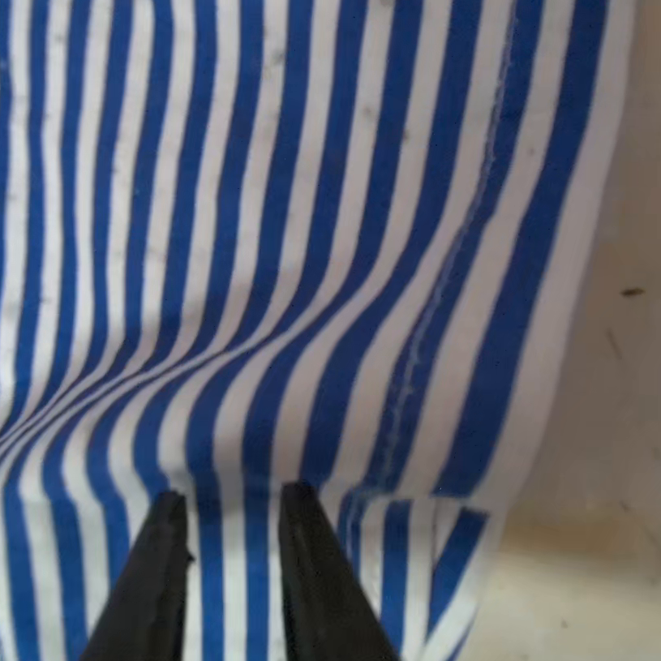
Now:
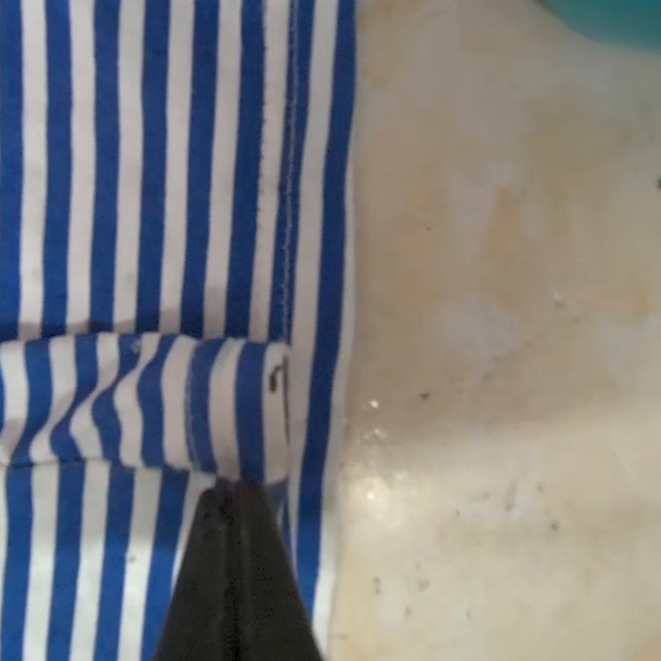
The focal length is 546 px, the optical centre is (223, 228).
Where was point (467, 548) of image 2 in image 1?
out of view
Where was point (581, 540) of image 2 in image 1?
out of view
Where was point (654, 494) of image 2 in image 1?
out of view
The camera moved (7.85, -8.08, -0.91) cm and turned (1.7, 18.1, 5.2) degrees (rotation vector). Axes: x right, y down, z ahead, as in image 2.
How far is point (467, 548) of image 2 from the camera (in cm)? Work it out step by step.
Same point in image 1: out of view, so can't triangulate
Depth ≈ 11.8 cm
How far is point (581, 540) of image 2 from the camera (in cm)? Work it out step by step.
Same point in image 1: out of view, so can't triangulate
Depth ≈ 11.8 cm
